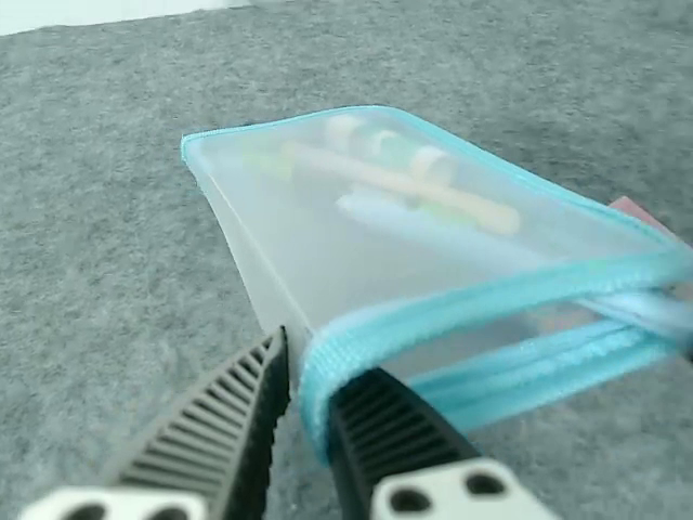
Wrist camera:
Between point <79, 182> and point <319, 53>, the one more in the foreground is point <79, 182>.
Going straight from point <449, 262> to point <67, 414> covers 16.0 cm.
Looking through the camera, point <536, 428> is about 18.4 cm away.
